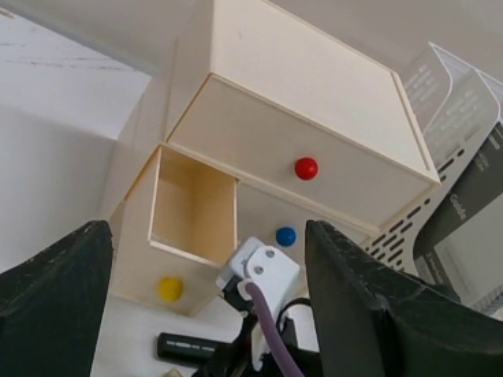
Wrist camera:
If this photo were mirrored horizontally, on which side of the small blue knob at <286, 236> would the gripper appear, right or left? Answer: Right.
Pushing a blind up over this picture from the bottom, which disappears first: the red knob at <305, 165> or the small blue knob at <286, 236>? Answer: The small blue knob.
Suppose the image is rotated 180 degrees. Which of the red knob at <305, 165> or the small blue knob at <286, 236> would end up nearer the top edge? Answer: The small blue knob.
